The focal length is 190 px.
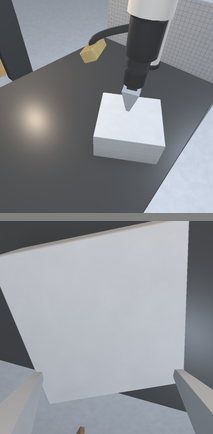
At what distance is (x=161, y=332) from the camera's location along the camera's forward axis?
0.204 metres

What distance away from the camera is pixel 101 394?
9.38 inches

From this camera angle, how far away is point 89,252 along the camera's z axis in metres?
0.162

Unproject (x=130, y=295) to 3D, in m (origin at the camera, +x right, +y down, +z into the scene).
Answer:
(0.023, -0.030, 0.183)

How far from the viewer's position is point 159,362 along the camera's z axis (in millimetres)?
222

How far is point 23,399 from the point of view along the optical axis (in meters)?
0.100

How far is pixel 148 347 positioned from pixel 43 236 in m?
0.184

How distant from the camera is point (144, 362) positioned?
22.1cm

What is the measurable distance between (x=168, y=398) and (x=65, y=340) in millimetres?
279

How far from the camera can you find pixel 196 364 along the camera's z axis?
35.1cm

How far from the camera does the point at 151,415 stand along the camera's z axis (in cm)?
154.8

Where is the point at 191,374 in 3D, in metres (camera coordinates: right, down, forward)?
(0.154, 0.085, 0.361)

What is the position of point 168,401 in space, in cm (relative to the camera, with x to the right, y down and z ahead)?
(12.3, 14.7, 38.9)

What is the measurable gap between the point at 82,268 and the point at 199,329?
0.233 meters

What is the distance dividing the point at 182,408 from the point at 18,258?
40.1cm

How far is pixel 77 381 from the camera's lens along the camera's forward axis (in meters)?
0.226
